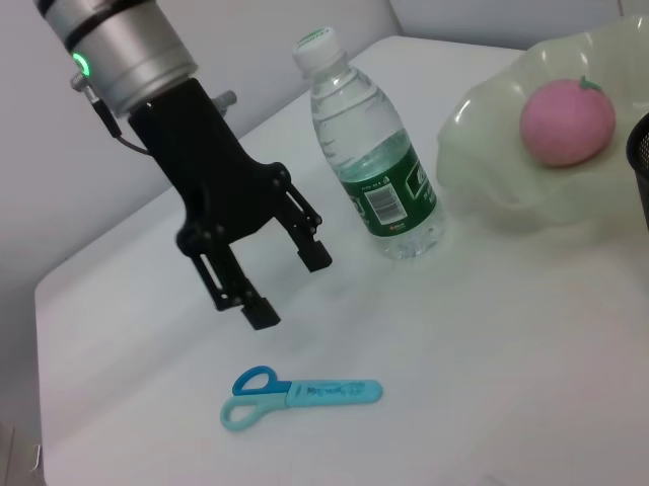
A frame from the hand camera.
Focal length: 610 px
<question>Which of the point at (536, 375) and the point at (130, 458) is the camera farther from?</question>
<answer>point at (130, 458)</answer>
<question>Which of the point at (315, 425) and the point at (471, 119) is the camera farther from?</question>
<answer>point at (471, 119)</answer>
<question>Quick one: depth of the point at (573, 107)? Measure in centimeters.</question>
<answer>43.5</answer>
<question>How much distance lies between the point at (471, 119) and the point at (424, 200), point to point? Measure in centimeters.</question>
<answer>9.8</answer>
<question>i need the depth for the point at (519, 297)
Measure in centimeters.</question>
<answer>39.3</answer>
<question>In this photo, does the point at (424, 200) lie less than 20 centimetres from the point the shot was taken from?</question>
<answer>No</answer>
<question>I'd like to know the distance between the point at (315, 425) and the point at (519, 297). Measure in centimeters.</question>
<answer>15.3</answer>
